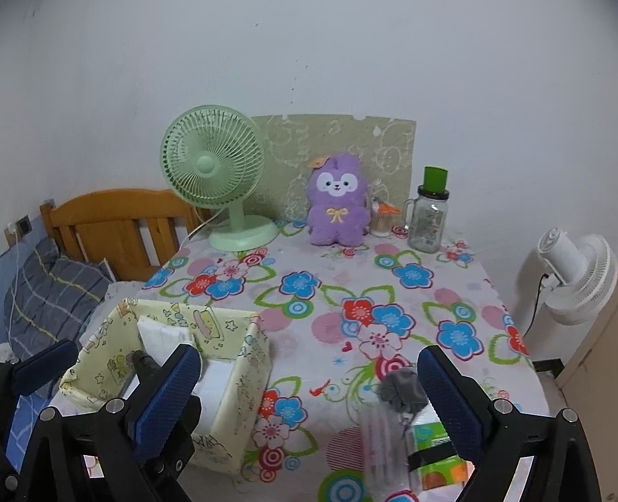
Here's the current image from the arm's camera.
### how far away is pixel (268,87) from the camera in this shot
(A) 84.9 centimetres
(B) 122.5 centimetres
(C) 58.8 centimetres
C

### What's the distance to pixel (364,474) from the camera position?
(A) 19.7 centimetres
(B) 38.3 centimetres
A

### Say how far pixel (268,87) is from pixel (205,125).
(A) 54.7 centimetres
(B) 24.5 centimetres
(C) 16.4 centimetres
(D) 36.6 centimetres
B

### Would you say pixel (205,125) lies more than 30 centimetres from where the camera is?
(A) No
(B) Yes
B

